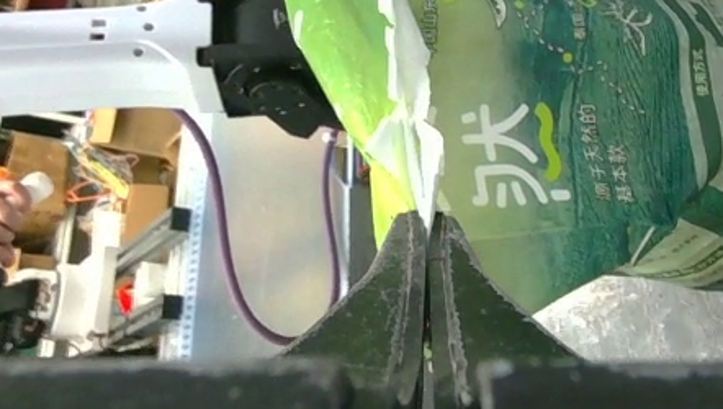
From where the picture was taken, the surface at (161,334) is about 94.5cm away.
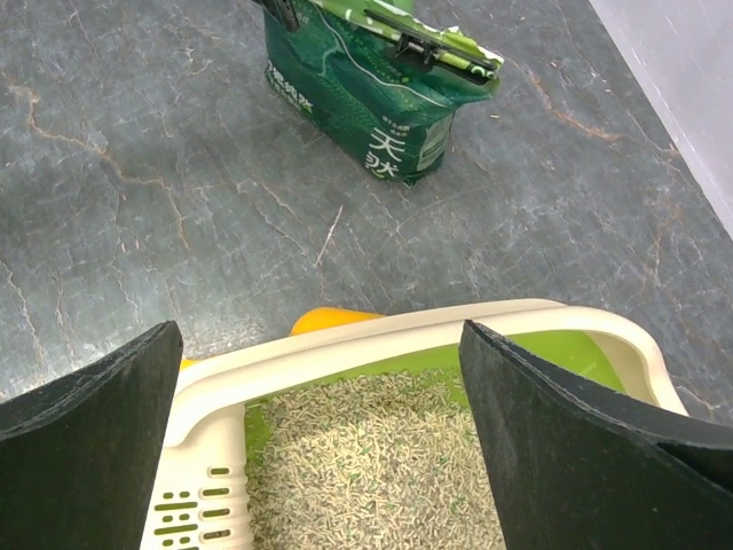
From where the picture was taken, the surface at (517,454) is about 11.0cm away.
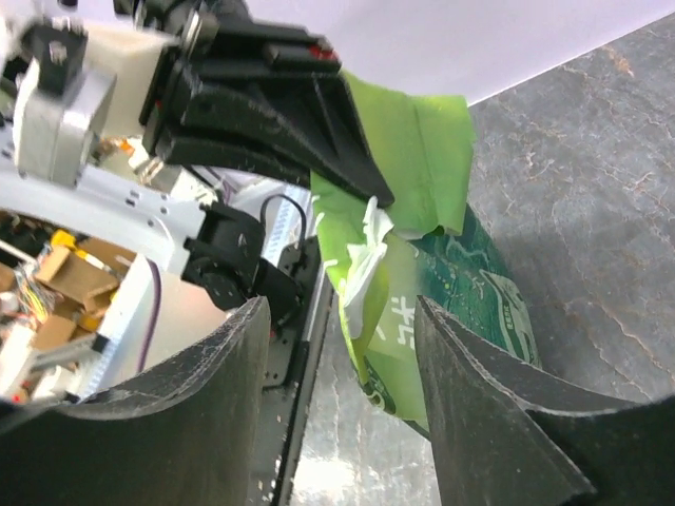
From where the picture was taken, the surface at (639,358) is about 28.3cm away.
